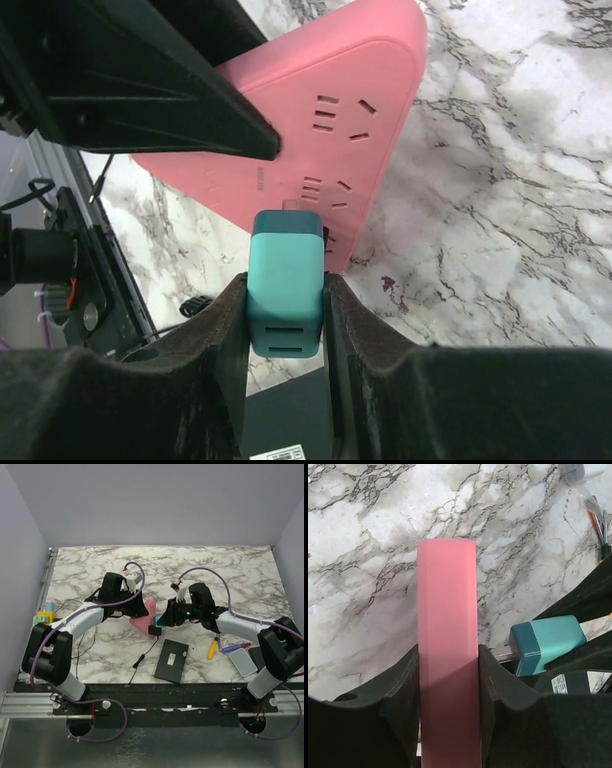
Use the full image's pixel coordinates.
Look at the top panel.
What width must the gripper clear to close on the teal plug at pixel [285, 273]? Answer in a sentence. The span of the teal plug at pixel [285, 273] from edge to edge is 25mm.
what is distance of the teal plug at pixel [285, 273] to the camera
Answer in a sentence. The estimated depth of the teal plug at pixel [285, 273] from the camera is 125mm.
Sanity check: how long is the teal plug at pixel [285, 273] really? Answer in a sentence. From one end to the other, the teal plug at pixel [285, 273] is roughly 54mm.
